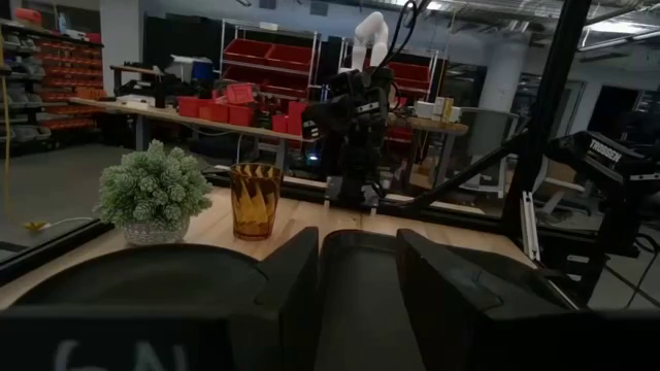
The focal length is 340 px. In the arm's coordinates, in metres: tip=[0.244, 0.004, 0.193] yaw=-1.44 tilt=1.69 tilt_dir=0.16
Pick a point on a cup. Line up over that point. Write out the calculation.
Cup: pixel (255, 178)
Where the gripper would land: below the picture
Gap right in the picture: about -0.123 m
Gap up in the picture: about 0.414 m
Picture right, in the arm's axes = (cos(yaw), sin(yaw)) = (cos(-1.44), sin(-1.44)) = (0.130, -0.991)
Picture up, in the arm's axes = (-sin(yaw), cos(yaw)) = (0.991, 0.130)
Move = gap right * picture right + gap up * picture up = -0.123 * (0.130, -0.991) + 0.414 * (0.991, 0.130) = (0.394, 0.176) m
Goal = tip + move = (0.244, 0.004) + (0.394, 0.176) = (0.638, 0.180) m
Distance to move = sqrt(0.394^2 + 0.176^2) = 0.432 m
Lined up before moving (within 0.02 m)? 0.432 >= 0.02, so no
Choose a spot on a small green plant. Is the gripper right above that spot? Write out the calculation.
Small green plant: pixel (155, 189)
Where the gripper would land: below the picture
Gap right in the picture: about -0.235 m
Gap up in the picture: about 0.324 m
Picture right, in the arm's axes = (cos(yaw), sin(yaw)) = (cos(-1.44), sin(-1.44)) = (0.130, -0.991)
Picture up, in the arm's axes = (-sin(yaw), cos(yaw)) = (0.991, 0.130)
Move = gap right * picture right + gap up * picture up = -0.235 * (0.130, -0.991) + 0.324 * (0.991, 0.130) = (0.291, 0.275) m
Goal = tip + move = (0.244, 0.004) + (0.291, 0.275) = (0.535, 0.279) m
Distance to move = sqrt(0.291^2 + 0.275^2) = 0.400 m
Lined up (within 0.02 m)? 0.400 >= 0.02, so no
